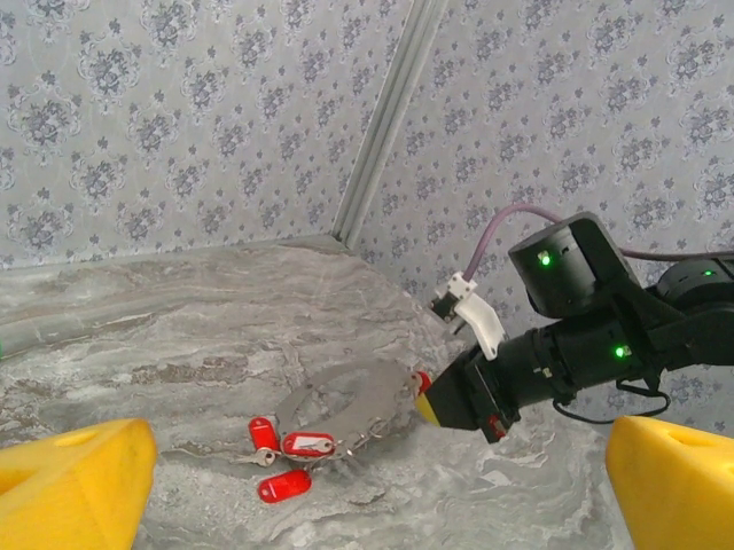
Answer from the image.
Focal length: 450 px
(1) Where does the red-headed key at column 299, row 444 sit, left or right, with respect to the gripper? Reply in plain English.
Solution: With the gripper as reference, the red-headed key at column 299, row 444 sits to the left.
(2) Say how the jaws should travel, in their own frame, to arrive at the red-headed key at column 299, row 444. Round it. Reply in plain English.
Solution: The TCP reaches the red-headed key at column 299, row 444 after a tool-frame translation of 7 cm to the left, 23 cm down and 22 cm forward.
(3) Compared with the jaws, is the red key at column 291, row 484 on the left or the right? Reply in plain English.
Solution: In the photo, the red key at column 291, row 484 is found to the left of the gripper.
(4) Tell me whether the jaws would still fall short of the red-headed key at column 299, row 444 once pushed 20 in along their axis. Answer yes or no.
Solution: No.
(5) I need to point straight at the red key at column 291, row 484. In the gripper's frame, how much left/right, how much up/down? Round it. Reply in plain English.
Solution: To line the gripper up with the red key at column 291, row 484 in its own frame, it should move 7 cm to the left and 26 cm down.
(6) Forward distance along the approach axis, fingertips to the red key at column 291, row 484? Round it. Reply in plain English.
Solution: The approach-axis offset between the TCP and the red key at column 291, row 484 is 20 cm.
